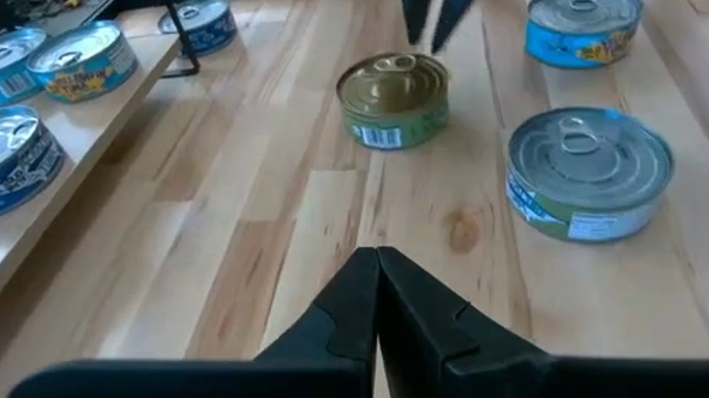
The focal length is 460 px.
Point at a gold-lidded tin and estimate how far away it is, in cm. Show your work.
Pixel: (393, 86)
Opposite edges: (341, 101), (447, 101)
Size in the image = 447 - 341 = 106 px
Physical size ~ 7.7 cm
Depth = focal length * physical size / size in the image = 460 * 7.7 / 106 = 33.4 cm
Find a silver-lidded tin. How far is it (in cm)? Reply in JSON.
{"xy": [591, 171], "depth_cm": 25.4}
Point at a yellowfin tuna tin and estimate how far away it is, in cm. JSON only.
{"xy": [584, 19], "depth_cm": 36.1}
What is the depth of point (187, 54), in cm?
48.2
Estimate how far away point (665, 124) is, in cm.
30.8
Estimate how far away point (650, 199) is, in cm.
23.4
